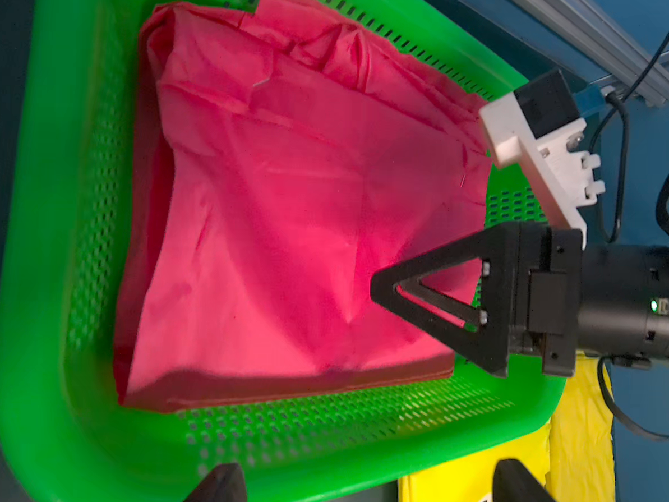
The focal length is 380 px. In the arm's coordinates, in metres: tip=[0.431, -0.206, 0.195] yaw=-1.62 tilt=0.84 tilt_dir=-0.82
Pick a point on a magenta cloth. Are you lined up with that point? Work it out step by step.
Magenta cloth: pixel (313, 164)
Spot straight below the gripper: (220, 359)
Gap right in the image ≈ 0.048 m
Gap up in the image ≈ 0.104 m
Image right, in the arm's axes = (cos(yaw), sin(yaw)) = (cos(-1.62), sin(-1.62)) = (-0.049, -0.999)
Image up, in the arm's axes = (-sin(yaw), cos(yaw)) = (0.999, -0.049)
Move = gap right · image right + gap up · image up = 0.048 · (-0.049, -0.999) + 0.104 · (0.999, -0.049) = (0.102, -0.053) m
New position = tip + move = (0.431, -0.206) + (0.102, -0.053) = (0.533, -0.259) m
Length of the move = √(0.102² + (-0.053)²) = 0.115 m
Lined up (within 0.02 m)? 0.115 ≥ 0.02, so no
